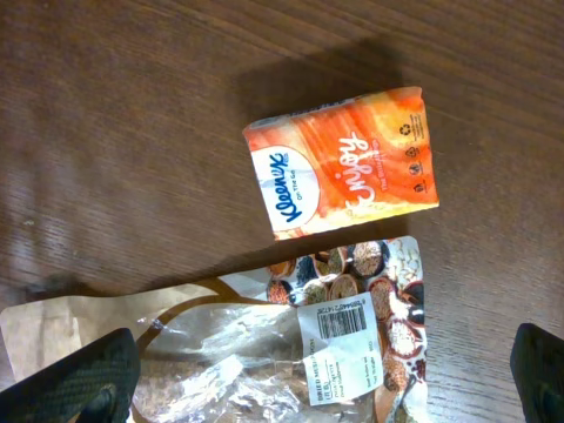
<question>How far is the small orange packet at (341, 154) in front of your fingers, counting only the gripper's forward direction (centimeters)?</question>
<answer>8.2</answer>
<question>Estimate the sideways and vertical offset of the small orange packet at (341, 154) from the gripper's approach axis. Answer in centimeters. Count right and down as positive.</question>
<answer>(0.6, -2.4)</answer>
